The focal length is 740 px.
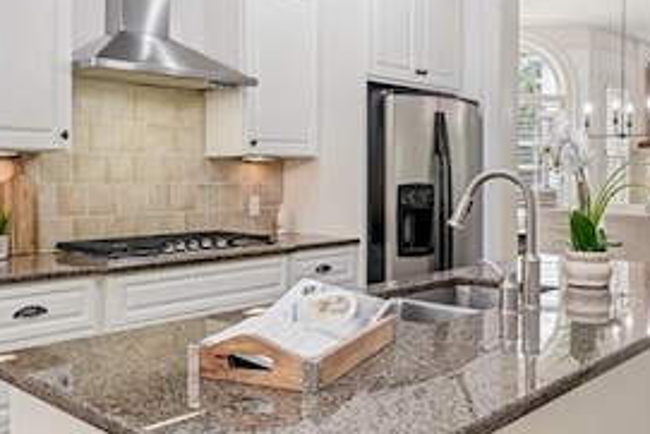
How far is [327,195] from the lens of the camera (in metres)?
4.07

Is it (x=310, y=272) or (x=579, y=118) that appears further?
(x=579, y=118)

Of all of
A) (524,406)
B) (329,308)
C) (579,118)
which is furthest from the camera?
(579,118)

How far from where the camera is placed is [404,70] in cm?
407

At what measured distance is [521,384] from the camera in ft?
4.15

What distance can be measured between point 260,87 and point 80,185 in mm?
1008

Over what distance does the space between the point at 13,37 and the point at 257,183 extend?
167 centimetres

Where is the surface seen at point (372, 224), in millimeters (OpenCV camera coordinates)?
(262, 31, 3894)

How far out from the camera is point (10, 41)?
284cm

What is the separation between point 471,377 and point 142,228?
104 inches

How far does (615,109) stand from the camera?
26.9 feet

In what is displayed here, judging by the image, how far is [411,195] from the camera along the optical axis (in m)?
4.00

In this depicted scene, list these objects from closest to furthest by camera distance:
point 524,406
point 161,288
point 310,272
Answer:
point 524,406 < point 161,288 < point 310,272

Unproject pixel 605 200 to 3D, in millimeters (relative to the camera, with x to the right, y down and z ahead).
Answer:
(805, -51, 2065)

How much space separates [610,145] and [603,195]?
674cm

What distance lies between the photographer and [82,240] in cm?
341

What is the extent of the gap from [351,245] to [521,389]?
2.64 metres

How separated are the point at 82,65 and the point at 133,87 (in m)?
0.50

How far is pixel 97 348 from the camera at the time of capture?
4.95 ft

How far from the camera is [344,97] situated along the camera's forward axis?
3.96 m

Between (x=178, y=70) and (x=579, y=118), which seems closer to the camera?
(x=178, y=70)

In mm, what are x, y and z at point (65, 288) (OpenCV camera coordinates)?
(-937, 255, 2742)

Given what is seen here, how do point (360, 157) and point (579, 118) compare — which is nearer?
point (360, 157)
